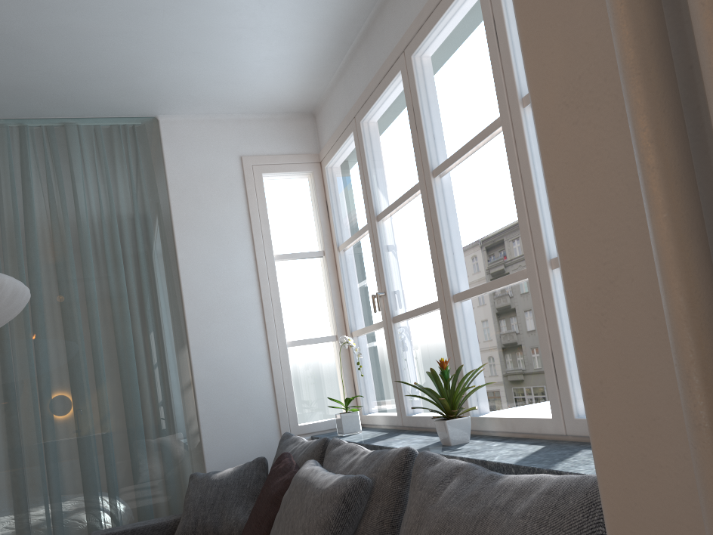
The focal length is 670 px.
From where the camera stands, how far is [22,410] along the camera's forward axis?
3458 mm

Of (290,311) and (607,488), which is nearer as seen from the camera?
(607,488)

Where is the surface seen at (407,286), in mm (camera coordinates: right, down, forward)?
(2073, 791, 27159)

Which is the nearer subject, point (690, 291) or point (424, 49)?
point (690, 291)

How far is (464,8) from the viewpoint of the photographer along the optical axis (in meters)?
32.1

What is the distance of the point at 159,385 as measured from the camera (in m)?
3.70

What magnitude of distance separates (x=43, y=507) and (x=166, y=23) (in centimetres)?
247

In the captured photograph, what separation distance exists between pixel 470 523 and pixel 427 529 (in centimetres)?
17

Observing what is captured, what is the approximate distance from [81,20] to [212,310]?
1619 millimetres

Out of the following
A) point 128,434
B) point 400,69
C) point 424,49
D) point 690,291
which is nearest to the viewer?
point 690,291

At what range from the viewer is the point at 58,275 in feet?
12.0

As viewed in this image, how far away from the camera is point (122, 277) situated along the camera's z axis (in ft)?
12.3

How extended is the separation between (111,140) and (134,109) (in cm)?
22

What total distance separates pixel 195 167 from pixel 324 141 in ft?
2.60

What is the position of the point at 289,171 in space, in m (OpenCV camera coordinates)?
(-0.41, -0.58, 4.19)

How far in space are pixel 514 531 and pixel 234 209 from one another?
10.3 ft

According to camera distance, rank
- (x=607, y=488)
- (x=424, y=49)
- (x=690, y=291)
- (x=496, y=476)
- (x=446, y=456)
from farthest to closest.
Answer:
(x=424, y=49) → (x=446, y=456) → (x=496, y=476) → (x=607, y=488) → (x=690, y=291)

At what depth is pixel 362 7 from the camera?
320 cm

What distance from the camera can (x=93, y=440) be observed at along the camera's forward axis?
11.6 ft

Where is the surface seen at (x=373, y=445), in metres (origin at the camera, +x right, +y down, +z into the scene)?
(0.07, 0.78, 2.87)

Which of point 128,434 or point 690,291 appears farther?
point 128,434

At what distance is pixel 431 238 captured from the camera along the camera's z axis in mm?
2874

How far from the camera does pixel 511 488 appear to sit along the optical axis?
1327 mm
